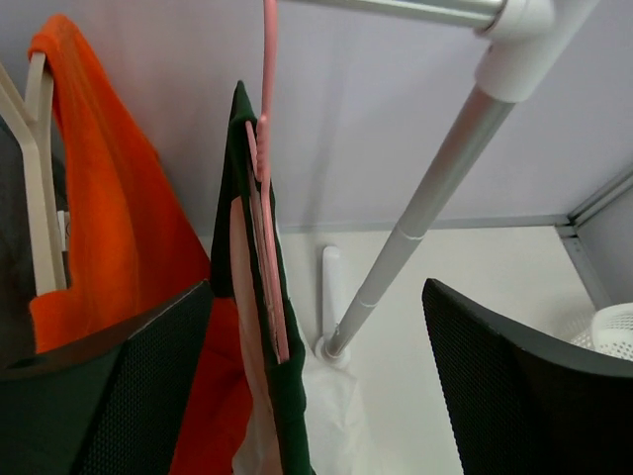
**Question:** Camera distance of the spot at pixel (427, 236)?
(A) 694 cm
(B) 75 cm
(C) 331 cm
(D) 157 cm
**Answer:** (B) 75 cm

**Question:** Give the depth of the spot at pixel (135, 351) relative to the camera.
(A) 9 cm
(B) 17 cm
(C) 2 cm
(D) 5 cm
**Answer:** (A) 9 cm

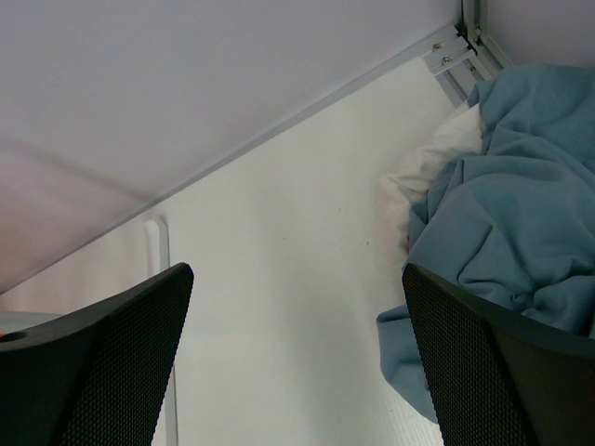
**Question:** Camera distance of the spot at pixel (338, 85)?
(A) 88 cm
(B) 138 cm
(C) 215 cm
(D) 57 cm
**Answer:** (D) 57 cm

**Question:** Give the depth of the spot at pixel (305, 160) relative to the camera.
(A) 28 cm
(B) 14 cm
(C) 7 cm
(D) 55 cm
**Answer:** (D) 55 cm

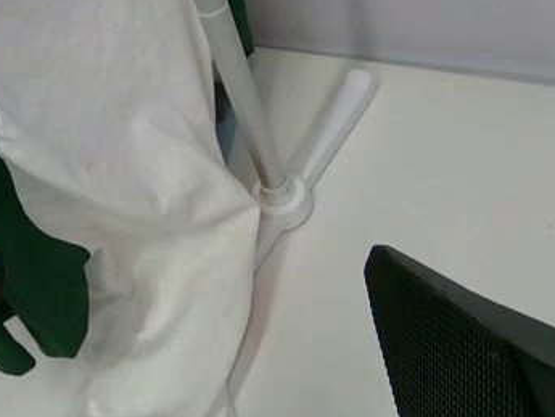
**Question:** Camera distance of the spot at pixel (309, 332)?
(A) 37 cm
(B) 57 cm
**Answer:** (B) 57 cm

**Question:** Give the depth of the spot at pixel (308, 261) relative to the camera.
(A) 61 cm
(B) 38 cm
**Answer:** (A) 61 cm

